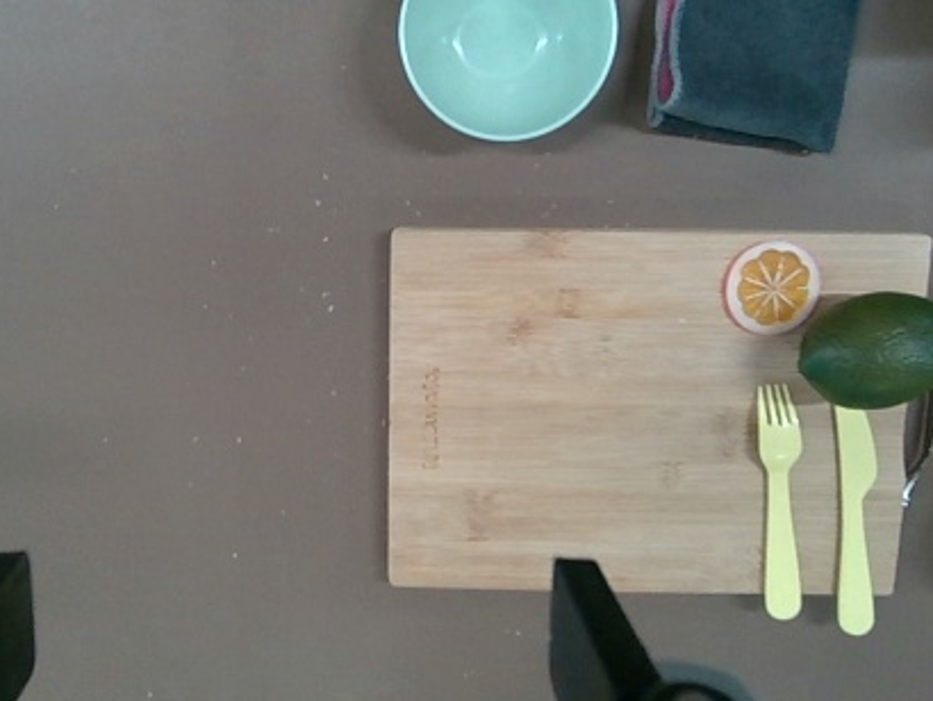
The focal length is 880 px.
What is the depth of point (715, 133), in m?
0.539
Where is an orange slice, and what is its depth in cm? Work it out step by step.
Pixel: (770, 290)
Opposite edges: (724, 287), (818, 287)
Size in pixels = 818 - 724 = 94 px
Physical size ≈ 5.6 cm
Depth = focal length * physical size / size in pixels = 880 * 5.6 / 94 = 52.4 cm
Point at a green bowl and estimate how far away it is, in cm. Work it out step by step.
Pixel: (506, 21)
Opposite edges: (399, 29), (617, 29)
Size in pixels = 617 - 399 = 218 px
Physical size ≈ 12.1 cm
Depth = focal length * physical size / size in pixels = 880 * 12.1 / 218 = 48.8 cm
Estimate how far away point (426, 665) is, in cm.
60.7
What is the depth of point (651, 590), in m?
0.576
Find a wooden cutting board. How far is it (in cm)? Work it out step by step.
Pixel: (572, 369)
Opposite edges: (655, 590), (660, 232)
Size in pixels = sqrt((660 - 655)^2 + (590 - 232)^2) = 358 px
Physical size ≈ 23.6 cm
Depth = focal length * physical size / size in pixels = 880 * 23.6 / 358 = 58.0 cm
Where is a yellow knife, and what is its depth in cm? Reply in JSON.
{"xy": [856, 438], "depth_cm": 55.0}
